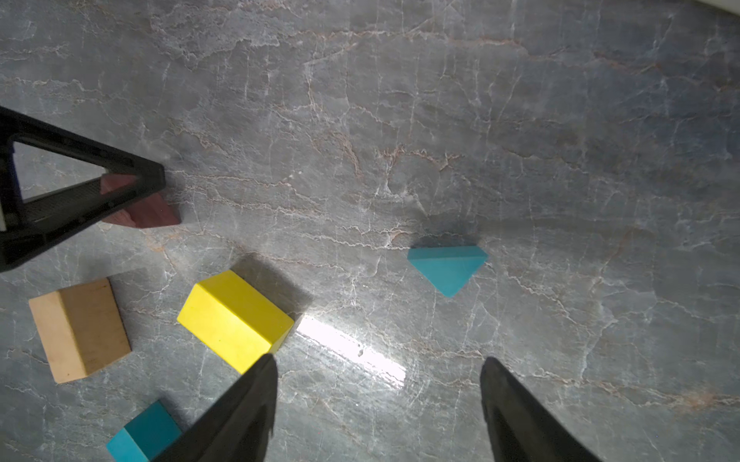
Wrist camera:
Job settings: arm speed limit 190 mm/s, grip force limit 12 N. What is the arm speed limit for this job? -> The arm speed limit is 190 mm/s.
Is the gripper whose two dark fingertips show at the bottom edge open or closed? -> Open
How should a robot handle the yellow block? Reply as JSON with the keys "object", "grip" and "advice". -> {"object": "yellow block", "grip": "two opposite long sides", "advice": "Line the fingers up with its slanted angle, close gently and lift straight up."}
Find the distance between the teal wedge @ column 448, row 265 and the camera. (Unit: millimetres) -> Approx. 134 mm.
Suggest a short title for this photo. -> Coloured blocks on grey stone
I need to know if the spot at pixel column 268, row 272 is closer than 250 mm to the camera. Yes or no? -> Yes.
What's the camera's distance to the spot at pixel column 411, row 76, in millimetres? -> Approx. 157 mm.
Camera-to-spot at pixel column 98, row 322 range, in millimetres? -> Approx. 193 mm.
